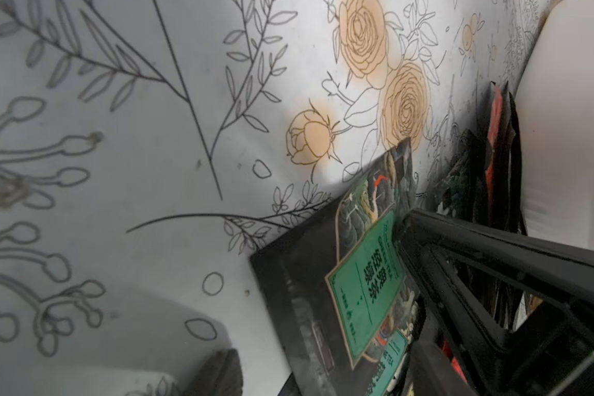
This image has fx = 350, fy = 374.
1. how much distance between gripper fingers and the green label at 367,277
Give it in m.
0.048
